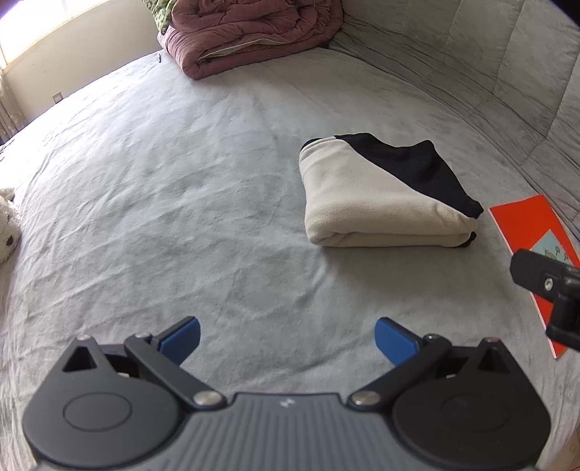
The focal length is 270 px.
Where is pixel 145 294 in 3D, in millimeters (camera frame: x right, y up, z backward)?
(-159, -44, -273)

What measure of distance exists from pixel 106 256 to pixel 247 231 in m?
0.198

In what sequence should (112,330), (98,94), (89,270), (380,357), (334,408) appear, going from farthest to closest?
(98,94) > (89,270) > (112,330) > (380,357) > (334,408)

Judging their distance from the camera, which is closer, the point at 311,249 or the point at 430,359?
the point at 430,359

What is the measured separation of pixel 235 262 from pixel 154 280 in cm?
9.8

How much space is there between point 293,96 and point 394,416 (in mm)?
547

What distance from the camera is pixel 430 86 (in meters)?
0.439

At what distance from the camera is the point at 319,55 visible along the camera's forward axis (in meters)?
0.605

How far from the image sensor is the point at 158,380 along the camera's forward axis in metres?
0.069

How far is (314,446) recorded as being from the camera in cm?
4.5

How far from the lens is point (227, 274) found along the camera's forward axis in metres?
0.280

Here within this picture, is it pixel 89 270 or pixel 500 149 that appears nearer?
pixel 89 270

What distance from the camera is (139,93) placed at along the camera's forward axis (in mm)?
591

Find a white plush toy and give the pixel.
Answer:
[7, 225]

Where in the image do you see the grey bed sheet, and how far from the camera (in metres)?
(181,202), 0.339 metres

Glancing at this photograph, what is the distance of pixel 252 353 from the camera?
23.5cm

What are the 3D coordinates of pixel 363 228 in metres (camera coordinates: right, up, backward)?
(0.076, 0.026, -0.259)

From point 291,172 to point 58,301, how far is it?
37.5cm

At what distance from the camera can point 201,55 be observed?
0.542 m
